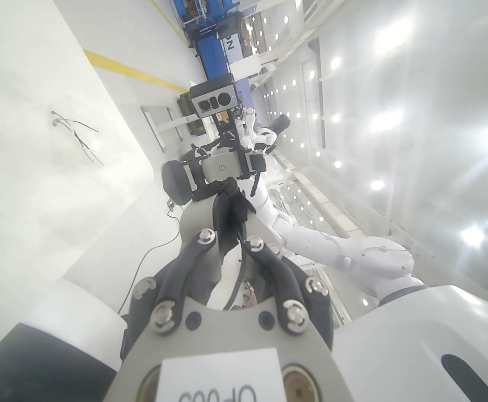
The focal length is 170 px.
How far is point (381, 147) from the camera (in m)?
3.685
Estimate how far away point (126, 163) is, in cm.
43.8
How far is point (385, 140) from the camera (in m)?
3.555
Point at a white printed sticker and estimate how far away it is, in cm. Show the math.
Position in the image: (217, 374)
Edge pixels: (159, 374), (281, 374)
Size in the image = 281 - 159 = 122 px
Real size ≈ 3.3 cm
Depth = focal length · real size / size in the image = 170 · 3.3 / 122 = 4.6 cm
